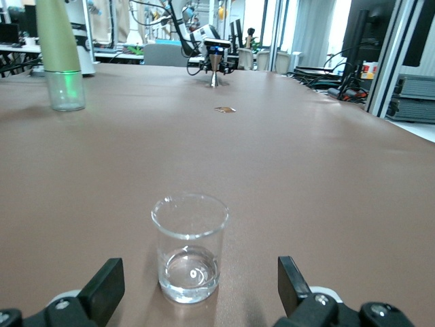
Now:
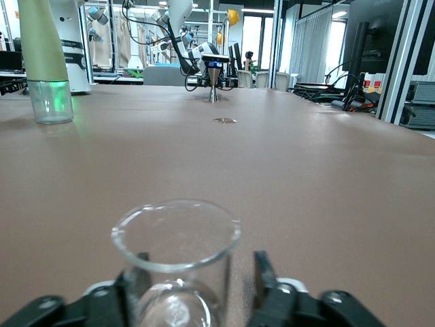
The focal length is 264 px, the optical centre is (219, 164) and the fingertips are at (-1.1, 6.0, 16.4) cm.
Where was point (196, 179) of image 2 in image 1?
[200, 169]
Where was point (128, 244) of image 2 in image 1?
[159, 221]
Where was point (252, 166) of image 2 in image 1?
[248, 157]
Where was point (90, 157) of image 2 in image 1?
[108, 147]
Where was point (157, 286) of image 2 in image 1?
[176, 248]
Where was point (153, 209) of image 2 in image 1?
[172, 200]
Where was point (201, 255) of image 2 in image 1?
[204, 229]
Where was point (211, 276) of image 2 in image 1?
[213, 245]
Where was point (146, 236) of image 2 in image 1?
[168, 217]
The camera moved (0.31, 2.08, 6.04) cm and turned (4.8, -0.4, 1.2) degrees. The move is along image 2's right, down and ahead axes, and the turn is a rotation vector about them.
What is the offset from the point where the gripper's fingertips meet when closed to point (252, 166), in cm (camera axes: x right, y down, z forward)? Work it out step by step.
Match in image 1: (248, 157)
Lens distortion: small
With the camera's turn undone = (248, 157) rotated by (-4.8, 0.4, -1.2) degrees = (250, 179)
Parallax in y = 179 - 166 = 13 px
Pixels from centre = 179 - 164 = 15 px
Depth = (focal length * move down - pixels from centre * move ahead) / parallax = (264 * 2.08 - 15 * 6.04) / 13 = (549.12 - 90.6) / 13 = 458.52 / 13 = 35.3 cm
Right of the camera = (x - centre x) * depth / focal length = (252 - 219) * 35.3 / 264 = 4.4 cm
Down from the camera = (y - centre y) * depth / focal length = (166 - 164) * 35.3 / 264 = 0.3 cm
Offset = (right, down, depth) - fingertips = (4.4, 0.3, 35.3) - (-1.1, 6.0, 16.4) = (5.5, -5.7, 18.9) cm
Between the fingers? no
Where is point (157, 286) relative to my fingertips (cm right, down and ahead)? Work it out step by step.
Match in image 1: (176, 248)
Lens distortion: small
With the camera's turn undone = (176, 248) rotated by (-4.8, 0.4, -1.2) degrees = (179, 274)
Parallax in x = 179 - 157 = 22 px
Pixels from centre = 179 - 219 = -40 px
Depth = (focal length * move right - pixels from centre * move ahead) / parallax = (264 * 0.31 - (-40) * 6.04) / 22 = (81.84 - (-241.6)) / 22 = 323.44 / 22 = 14.7 cm
Right of the camera = (x - centre x) * depth / focal length = (157 - 219) * 14.7 / 264 = -3.5 cm
Down from the camera = (y - centre y) * depth / focal length = (286 - 164) * 14.7 / 264 = 6.8 cm
Offset = (right, down, depth) - fingertips = (-3.5, 6.8, 14.7) - (-1.1, 6.0, 16.4) = (-2.4, 0.8, -1.7) cm
Between the fingers? maybe
